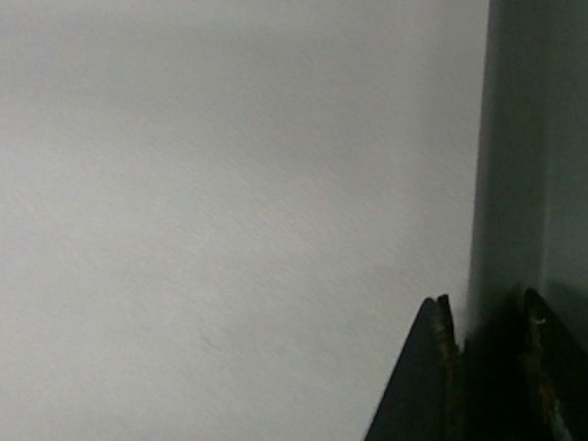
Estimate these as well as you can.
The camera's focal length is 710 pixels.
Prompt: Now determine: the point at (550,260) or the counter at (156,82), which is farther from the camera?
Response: the counter at (156,82)

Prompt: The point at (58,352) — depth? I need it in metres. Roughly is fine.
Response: 0.13 metres

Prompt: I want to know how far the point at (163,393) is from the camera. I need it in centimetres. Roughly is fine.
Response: 12 centimetres

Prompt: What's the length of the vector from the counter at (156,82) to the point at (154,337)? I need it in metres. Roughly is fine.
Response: 0.04 metres

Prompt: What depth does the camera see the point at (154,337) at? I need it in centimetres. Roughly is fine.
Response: 13 centimetres

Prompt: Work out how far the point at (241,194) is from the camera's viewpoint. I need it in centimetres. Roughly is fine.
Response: 12 centimetres

